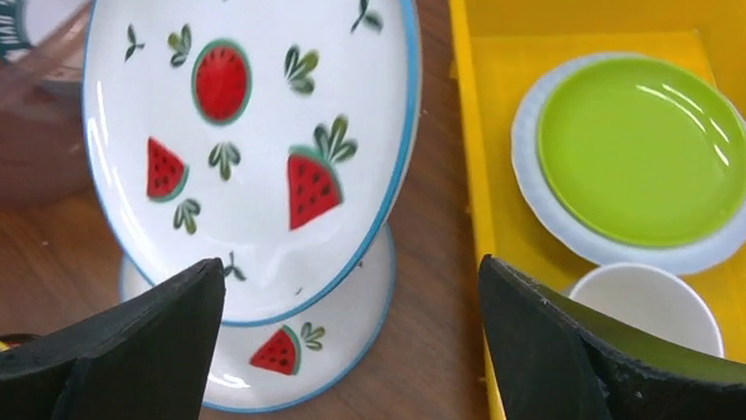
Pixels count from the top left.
Swinging the camera to the right, is the white cup lost from view earlier or later than the middle of the current shot?
Answer:
Later
From the wrist camera's view, which side of the white cup faces toward the gripper: right or left?
Answer:
Left
